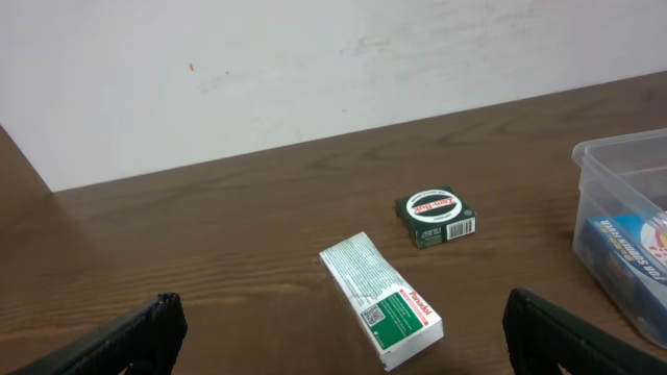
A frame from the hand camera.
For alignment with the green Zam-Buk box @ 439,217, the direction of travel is right.
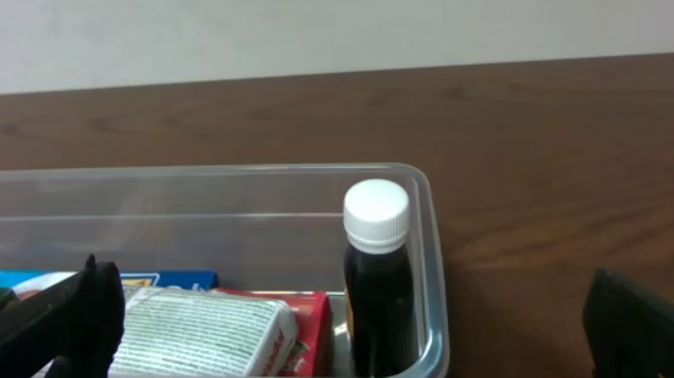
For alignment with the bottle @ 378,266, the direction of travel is right.
